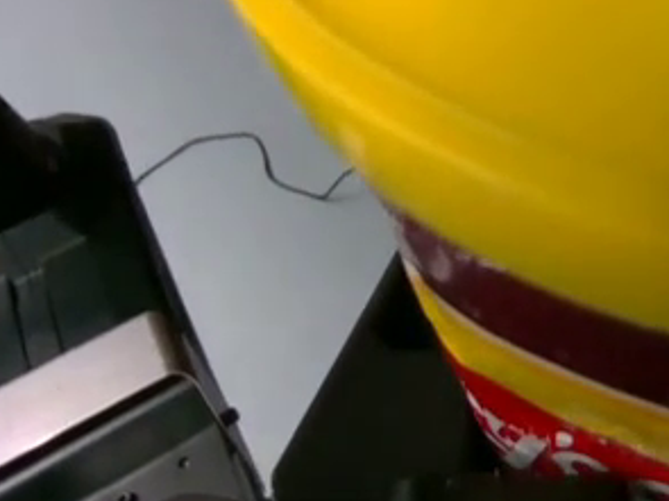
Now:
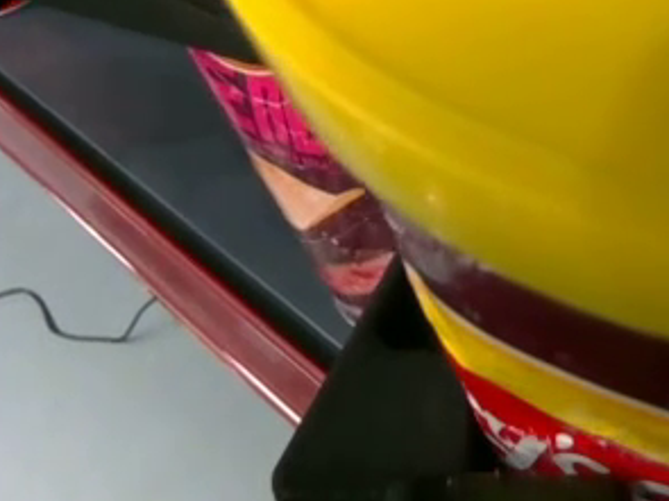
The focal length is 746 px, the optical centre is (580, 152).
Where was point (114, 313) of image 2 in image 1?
[320, 173]
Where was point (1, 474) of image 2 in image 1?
[213, 290]
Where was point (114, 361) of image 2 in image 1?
[312, 218]
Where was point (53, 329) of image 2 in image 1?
[269, 176]
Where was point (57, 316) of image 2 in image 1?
[274, 165]
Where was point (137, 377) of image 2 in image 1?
[330, 235]
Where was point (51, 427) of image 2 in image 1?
[255, 260]
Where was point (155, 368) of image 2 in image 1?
[346, 230]
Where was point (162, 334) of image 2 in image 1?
[357, 199]
